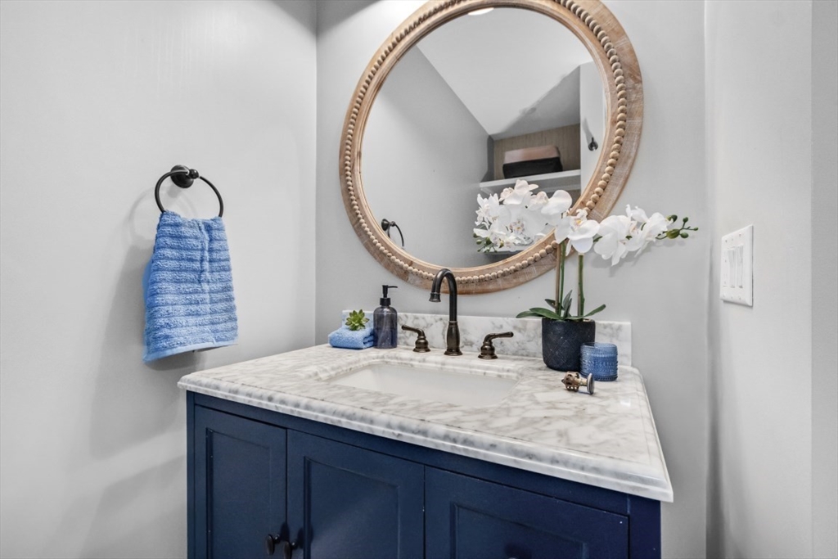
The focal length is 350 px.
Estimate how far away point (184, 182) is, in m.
0.83
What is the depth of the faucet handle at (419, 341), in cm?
104.4
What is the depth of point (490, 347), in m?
0.91
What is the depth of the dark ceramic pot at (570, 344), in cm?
84.5
